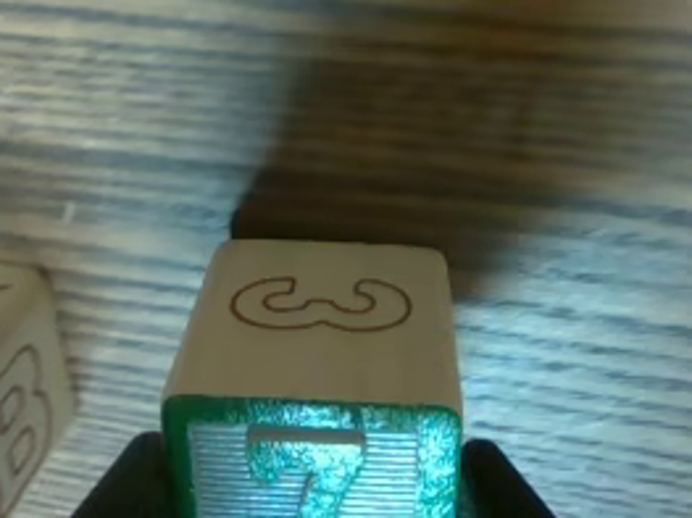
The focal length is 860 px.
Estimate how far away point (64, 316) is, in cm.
12.4
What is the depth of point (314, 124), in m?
0.104
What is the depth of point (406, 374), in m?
0.086
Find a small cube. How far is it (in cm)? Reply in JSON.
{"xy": [311, 398], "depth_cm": 8.3}
